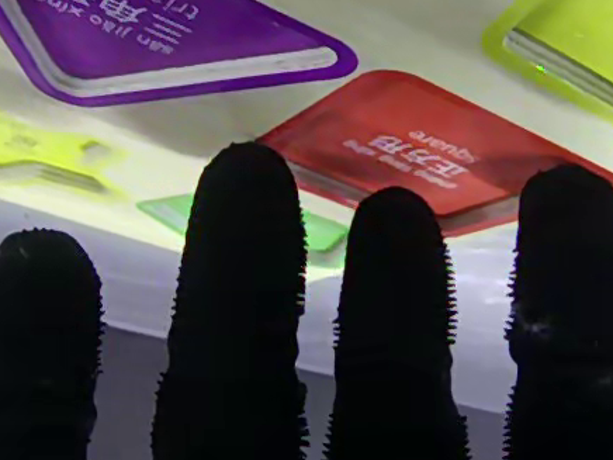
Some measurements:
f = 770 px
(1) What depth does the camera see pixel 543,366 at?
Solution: 11.0 cm
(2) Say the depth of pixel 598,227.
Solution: 11.3 cm
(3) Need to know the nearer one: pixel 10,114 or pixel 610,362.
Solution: pixel 610,362
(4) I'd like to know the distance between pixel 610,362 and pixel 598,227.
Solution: 2.0 cm
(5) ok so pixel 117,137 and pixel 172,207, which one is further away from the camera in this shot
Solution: pixel 172,207
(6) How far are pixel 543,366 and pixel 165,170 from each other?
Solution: 8.4 cm
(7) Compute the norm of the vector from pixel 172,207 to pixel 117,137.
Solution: 3.5 cm
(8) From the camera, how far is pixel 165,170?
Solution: 15.8 cm
